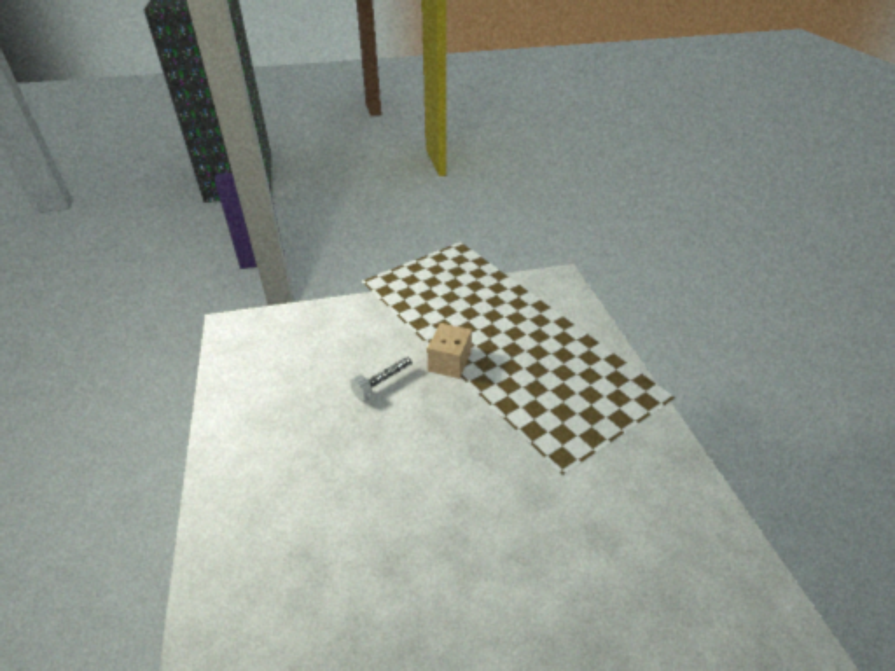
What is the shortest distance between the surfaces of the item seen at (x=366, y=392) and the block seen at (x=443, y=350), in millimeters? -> About 23 mm
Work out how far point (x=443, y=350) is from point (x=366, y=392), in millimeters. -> About 131 mm
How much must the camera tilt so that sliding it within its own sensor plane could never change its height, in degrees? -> About 49°
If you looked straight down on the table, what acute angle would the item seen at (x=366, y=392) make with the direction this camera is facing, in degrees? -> About 49°
